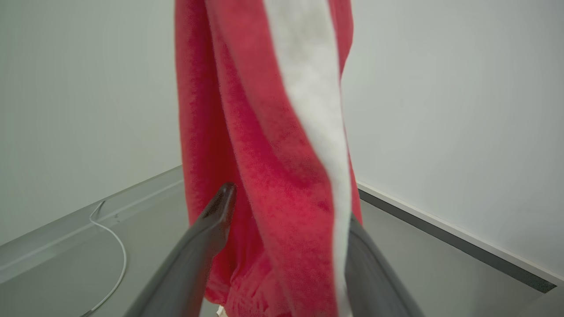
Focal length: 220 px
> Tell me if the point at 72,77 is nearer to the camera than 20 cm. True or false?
False.
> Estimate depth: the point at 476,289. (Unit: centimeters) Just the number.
51.3
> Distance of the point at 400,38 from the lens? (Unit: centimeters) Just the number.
52.9
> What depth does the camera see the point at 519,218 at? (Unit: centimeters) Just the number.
50.8
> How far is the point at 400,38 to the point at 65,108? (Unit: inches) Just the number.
32.5
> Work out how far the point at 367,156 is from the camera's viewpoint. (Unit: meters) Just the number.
0.747
